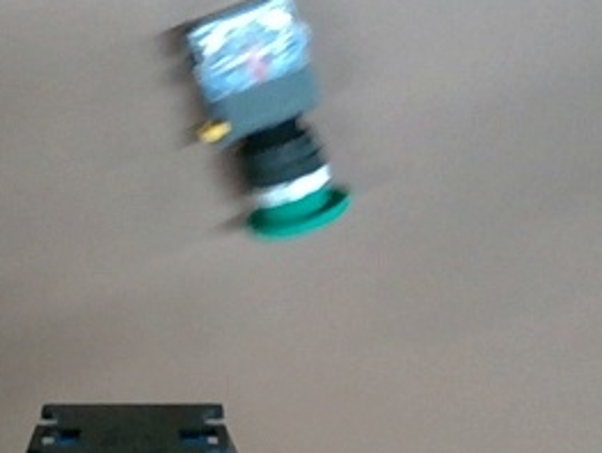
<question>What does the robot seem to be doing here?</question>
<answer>Probably reaching to pick something up</answer>
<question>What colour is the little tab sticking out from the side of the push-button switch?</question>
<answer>The little tab is yellow.</answer>
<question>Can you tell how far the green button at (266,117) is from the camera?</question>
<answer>0.289 metres from the camera.</answer>
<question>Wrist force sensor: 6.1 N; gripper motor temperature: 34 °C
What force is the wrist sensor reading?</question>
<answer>6.1 N</answer>
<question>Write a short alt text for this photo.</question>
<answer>A blurry view of a push-button switch with a green cap lying on a plain surface, with a black gripper part at the bottom edge.</answer>
